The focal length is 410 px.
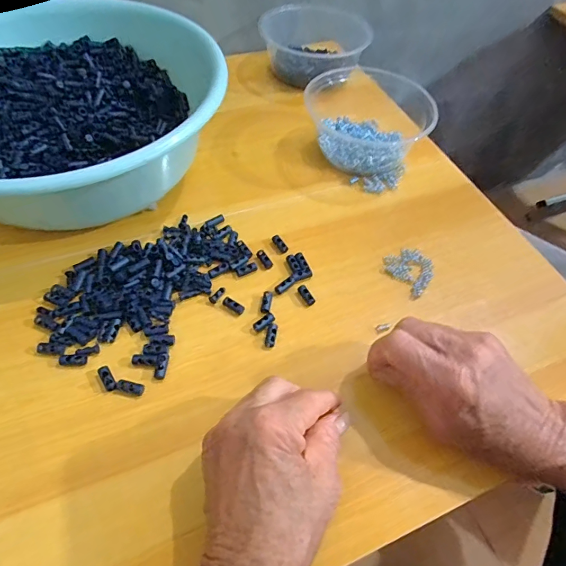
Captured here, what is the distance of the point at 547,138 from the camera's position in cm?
109.7

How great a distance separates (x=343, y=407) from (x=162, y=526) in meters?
0.140

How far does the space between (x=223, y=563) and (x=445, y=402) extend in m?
0.152

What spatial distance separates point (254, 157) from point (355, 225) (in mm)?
142

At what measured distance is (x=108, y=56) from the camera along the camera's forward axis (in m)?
0.446

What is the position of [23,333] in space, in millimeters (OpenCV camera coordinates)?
(-199, 39, 313)

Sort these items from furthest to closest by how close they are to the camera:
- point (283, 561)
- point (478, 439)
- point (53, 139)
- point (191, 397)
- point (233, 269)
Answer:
point (53, 139) → point (233, 269) → point (191, 397) → point (478, 439) → point (283, 561)

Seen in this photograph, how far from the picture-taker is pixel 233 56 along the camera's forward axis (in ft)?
1.917

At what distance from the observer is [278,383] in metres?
0.260

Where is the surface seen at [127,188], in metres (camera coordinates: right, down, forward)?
(-0.144, -0.088, 0.380)

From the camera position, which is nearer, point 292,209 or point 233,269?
point 233,269

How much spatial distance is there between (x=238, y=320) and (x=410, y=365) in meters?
0.142

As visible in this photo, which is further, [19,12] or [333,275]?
[19,12]

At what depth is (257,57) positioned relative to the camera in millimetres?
589

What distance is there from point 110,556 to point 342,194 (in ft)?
1.175

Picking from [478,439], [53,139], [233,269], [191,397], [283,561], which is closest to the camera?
[283,561]

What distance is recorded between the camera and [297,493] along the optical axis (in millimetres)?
203

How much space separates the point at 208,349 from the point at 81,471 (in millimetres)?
115

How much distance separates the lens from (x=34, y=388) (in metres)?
0.294

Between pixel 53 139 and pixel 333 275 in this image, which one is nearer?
pixel 333 275

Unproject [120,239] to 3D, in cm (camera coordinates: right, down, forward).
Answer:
(-14.7, -3.9, 37.0)

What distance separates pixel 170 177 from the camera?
0.410m

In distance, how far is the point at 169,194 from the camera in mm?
408
